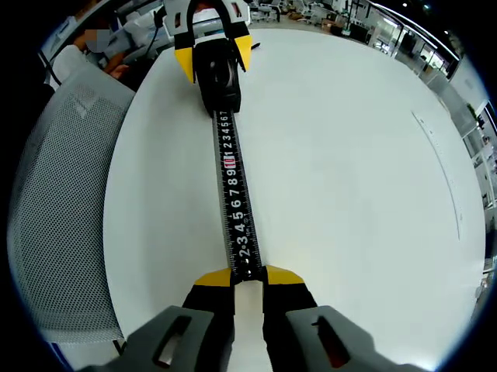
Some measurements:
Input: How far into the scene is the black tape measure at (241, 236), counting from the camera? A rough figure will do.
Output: 12 cm
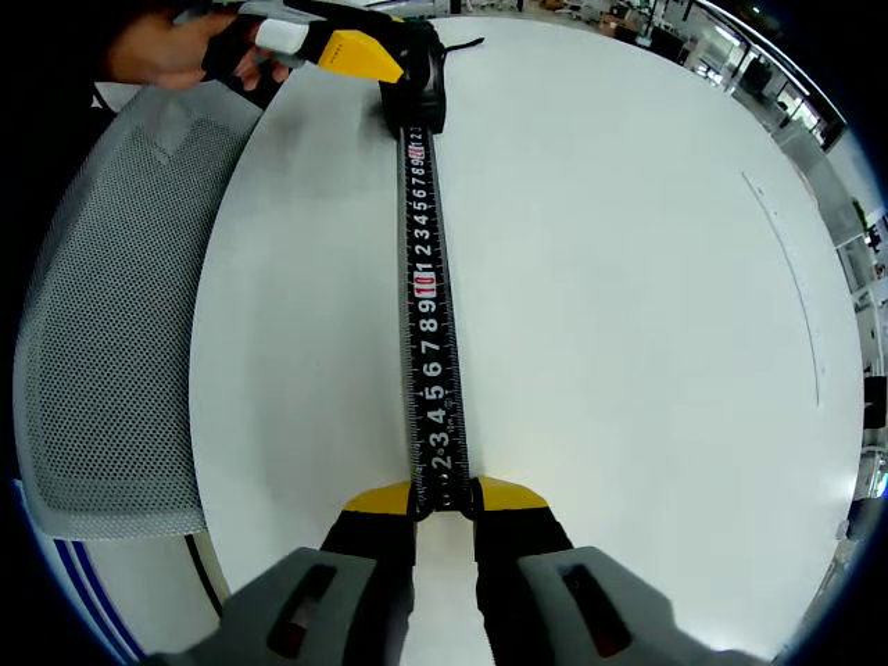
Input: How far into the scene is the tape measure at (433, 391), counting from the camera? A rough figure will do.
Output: 12 cm
